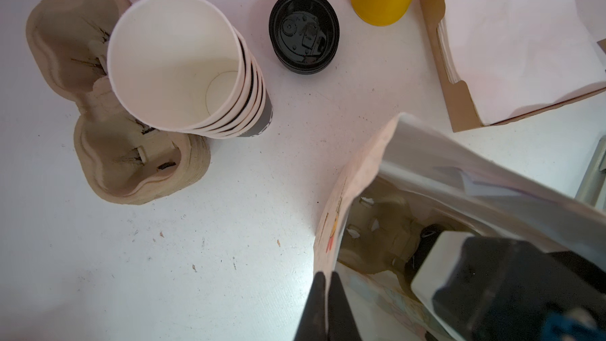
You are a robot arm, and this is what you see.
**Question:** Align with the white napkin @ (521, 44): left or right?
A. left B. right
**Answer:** B. right

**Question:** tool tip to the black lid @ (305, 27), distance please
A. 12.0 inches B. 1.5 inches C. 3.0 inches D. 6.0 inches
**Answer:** A. 12.0 inches

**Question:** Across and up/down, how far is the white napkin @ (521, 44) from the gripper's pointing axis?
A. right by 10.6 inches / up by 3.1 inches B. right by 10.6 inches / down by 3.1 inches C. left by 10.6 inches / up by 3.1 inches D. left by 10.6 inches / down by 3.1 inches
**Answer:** A. right by 10.6 inches / up by 3.1 inches

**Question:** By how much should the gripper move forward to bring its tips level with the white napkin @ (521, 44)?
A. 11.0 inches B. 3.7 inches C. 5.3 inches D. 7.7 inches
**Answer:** A. 11.0 inches

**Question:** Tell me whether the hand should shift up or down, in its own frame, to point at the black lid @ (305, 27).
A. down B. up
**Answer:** B. up

